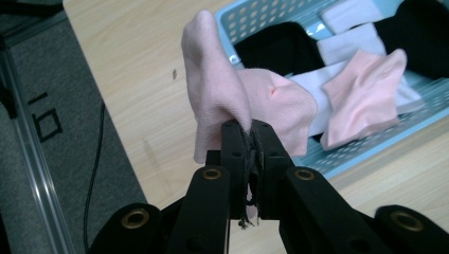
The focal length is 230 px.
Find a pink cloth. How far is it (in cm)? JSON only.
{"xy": [360, 91], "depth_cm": 26.8}
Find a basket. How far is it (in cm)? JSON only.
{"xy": [247, 16], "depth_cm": 28.0}
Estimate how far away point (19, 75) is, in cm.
107.5
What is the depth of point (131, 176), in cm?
95.8
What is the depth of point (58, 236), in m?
0.95
